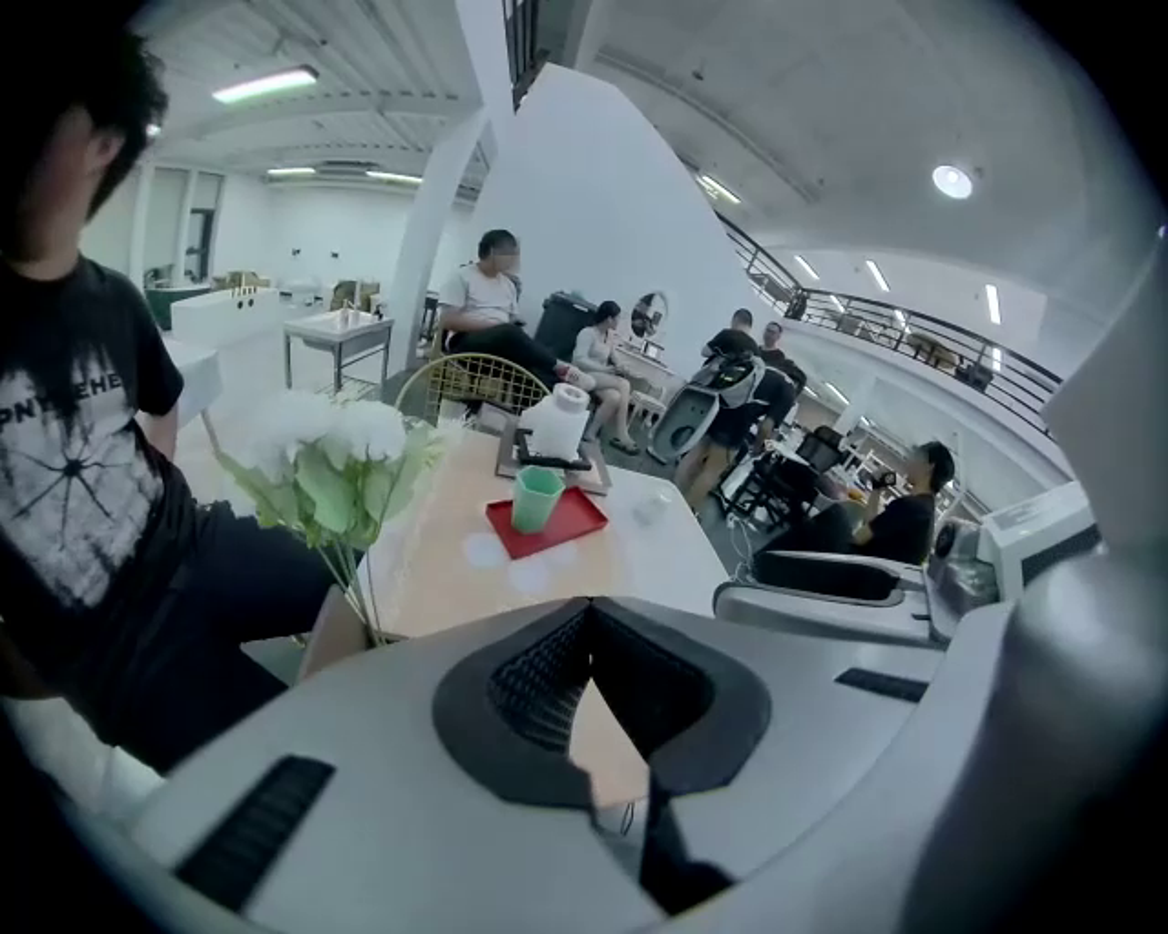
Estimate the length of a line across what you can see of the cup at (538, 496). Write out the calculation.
Actual size ~ 10.2 cm
Endpoints: (536, 532), (541, 467)
Size in pixels = sqrt((541 - 536)**2 + (532 - 467)**2) = 65 px
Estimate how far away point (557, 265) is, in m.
2.505
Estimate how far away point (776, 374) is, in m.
1.345
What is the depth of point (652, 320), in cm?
309.5
